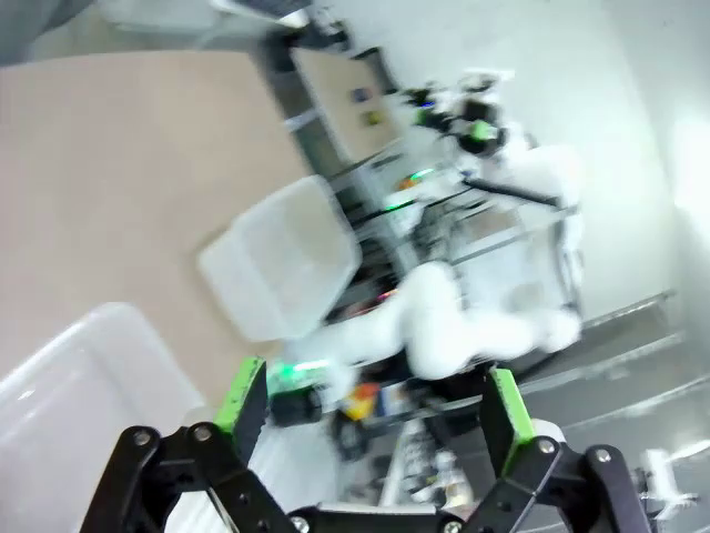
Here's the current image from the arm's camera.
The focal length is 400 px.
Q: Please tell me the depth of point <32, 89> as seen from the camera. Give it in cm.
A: 37.8 centimetres.
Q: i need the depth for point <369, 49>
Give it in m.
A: 2.674 metres.
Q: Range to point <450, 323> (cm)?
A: 79.0 centimetres.
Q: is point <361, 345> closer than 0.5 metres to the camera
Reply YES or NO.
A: NO.
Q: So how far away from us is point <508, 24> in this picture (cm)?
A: 244.8 centimetres.
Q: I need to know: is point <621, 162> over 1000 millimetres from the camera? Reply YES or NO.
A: YES.
